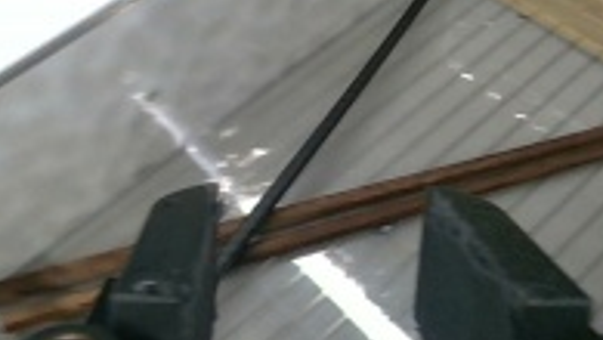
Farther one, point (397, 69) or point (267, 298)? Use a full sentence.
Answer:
Between point (267, 298) and point (397, 69), the one that lies farther from the camera is point (397, 69).
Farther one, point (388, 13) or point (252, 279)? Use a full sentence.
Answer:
Between point (252, 279) and point (388, 13), the one that lies farther from the camera is point (388, 13).
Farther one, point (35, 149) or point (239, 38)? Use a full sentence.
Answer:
Between point (239, 38) and point (35, 149), the one that lies farther from the camera is point (239, 38).
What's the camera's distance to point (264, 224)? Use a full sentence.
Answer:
In camera coordinates, point (264, 224) has a depth of 22.8 centimeters.
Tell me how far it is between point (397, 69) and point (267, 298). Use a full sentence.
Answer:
The direct distance between point (397, 69) and point (267, 298) works out to 10.6 centimeters.
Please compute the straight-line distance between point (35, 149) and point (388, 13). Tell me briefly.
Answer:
Straight-line distance, point (35, 149) to point (388, 13): 15.4 centimeters.
